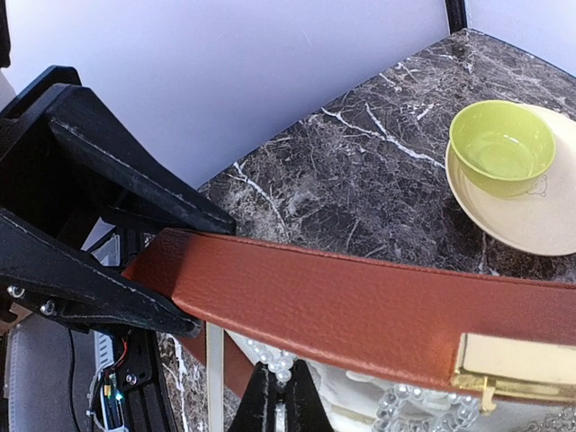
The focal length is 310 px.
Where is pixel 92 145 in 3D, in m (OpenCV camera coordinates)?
(-0.061, -0.023, 0.085)

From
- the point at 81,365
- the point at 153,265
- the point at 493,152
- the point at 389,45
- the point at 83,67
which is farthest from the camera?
the point at 389,45

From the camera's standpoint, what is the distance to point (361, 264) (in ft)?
0.227

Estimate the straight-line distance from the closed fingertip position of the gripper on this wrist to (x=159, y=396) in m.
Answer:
0.295

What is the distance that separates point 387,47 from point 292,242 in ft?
1.337

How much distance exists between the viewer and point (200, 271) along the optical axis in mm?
84

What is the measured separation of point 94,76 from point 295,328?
43.9cm

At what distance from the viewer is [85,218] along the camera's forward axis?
0.124m

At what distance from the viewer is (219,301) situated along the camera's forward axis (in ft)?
0.246

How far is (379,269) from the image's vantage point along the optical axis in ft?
0.219

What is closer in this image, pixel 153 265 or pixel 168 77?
pixel 153 265

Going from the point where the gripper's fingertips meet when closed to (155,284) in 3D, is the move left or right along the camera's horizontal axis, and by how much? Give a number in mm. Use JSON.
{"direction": "left", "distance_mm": 38}

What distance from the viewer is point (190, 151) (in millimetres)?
482

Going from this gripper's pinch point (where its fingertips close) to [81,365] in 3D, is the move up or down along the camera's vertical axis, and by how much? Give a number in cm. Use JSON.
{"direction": "down", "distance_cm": 18.0}

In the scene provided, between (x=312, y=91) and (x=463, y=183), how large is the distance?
31.2cm

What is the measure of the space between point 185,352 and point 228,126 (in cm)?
34.1

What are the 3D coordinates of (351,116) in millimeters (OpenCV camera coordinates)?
(103, -145, 422)

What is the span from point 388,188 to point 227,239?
0.279m

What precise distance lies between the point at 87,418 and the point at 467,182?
56.5 centimetres

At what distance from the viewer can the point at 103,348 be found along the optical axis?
0.371 metres

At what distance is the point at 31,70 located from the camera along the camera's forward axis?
11.56 inches

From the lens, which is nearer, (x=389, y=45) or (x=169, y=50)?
(x=169, y=50)

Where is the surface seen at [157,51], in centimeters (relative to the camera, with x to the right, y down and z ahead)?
(-16.8, -22.7, 36.0)

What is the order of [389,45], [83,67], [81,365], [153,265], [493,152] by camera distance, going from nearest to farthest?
[153,265] → [493,152] → [83,67] → [81,365] → [389,45]

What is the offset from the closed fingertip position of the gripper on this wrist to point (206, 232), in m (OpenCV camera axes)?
(-0.024, -0.047, 0.004)

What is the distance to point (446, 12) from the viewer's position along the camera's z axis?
0.464m

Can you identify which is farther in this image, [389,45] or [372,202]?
[389,45]
